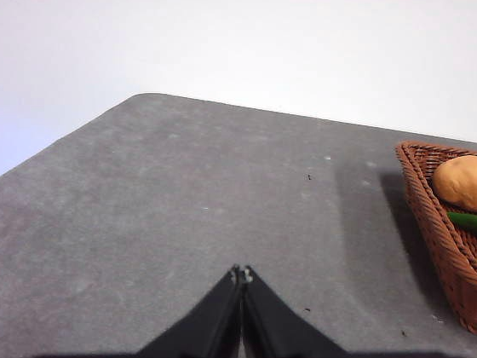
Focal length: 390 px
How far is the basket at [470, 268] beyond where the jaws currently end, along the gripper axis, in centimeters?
12

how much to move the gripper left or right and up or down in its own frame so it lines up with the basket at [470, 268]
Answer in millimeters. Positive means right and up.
159, -66

